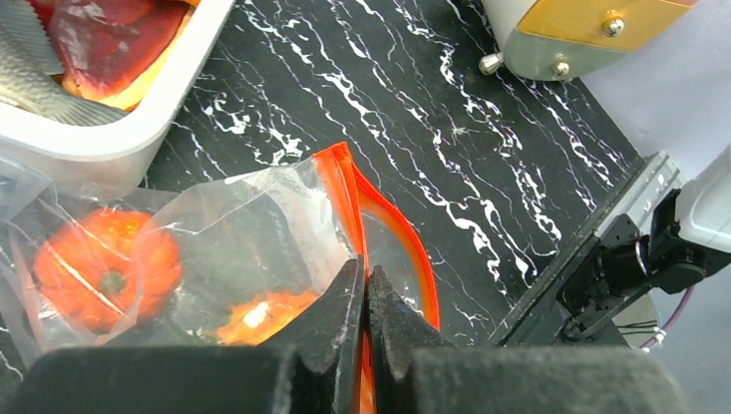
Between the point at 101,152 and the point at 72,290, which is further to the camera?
the point at 72,290

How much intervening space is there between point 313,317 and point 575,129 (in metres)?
0.643

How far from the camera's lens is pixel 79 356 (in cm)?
3.4

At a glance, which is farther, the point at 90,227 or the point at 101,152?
the point at 90,227

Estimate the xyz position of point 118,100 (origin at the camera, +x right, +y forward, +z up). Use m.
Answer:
(-0.159, 0.279, 0.068)

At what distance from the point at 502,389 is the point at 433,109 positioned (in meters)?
0.513

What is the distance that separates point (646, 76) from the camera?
0.657 metres

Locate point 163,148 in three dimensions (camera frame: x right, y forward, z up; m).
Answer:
(-0.173, 0.372, 0.050)

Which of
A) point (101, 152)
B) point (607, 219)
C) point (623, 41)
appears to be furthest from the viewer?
point (607, 219)

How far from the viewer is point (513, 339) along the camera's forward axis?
0.450 metres

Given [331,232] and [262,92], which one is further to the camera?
[262,92]

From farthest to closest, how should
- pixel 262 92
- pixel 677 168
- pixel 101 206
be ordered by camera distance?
pixel 677 168
pixel 262 92
pixel 101 206

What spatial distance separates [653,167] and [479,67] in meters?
0.347

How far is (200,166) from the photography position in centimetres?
38.0

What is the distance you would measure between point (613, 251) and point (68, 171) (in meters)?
0.550

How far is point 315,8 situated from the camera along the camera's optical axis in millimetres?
505

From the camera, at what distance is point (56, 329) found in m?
0.277

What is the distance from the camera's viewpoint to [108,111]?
0.877 feet

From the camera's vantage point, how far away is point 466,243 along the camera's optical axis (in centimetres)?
47.1

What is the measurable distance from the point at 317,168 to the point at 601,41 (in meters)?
0.522

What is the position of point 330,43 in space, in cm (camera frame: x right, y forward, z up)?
(-3.9, 49.4, 18.5)

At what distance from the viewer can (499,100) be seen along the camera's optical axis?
581 millimetres

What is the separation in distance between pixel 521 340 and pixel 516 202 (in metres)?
0.166
